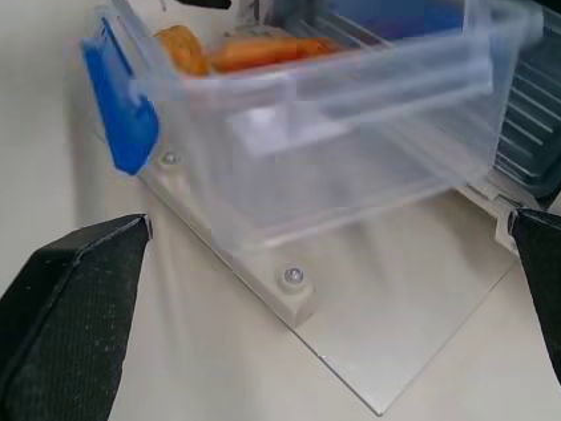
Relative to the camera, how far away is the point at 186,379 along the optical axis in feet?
0.816

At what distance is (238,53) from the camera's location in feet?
0.993

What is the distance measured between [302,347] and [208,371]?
0.150ft

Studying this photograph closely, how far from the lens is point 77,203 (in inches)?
12.18

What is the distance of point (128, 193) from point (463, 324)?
0.201m

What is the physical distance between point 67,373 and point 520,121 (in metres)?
0.311

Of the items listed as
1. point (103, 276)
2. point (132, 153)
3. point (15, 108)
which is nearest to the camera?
point (103, 276)

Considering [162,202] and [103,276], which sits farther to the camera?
[162,202]

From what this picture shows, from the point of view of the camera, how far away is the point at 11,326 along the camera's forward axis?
6.4cm

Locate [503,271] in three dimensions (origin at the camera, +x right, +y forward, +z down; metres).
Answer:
(0.123, 0.284, 0.034)

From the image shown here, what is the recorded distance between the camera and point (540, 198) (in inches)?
10.63

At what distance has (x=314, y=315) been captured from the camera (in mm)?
268

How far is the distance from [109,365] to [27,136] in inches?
11.82

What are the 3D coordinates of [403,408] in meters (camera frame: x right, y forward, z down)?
(0.056, 0.239, 0.090)

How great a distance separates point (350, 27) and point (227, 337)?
22.4cm

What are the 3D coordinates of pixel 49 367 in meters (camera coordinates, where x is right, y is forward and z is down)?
(-0.028, 0.066, 0.019)

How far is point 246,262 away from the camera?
0.882ft

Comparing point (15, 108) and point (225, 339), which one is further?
point (15, 108)

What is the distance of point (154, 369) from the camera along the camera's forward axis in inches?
9.89

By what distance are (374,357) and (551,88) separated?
8.67 inches

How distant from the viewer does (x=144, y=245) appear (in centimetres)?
9.9

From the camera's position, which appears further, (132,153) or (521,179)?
(521,179)

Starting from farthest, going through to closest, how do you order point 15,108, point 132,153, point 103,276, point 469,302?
point 15,108
point 469,302
point 132,153
point 103,276
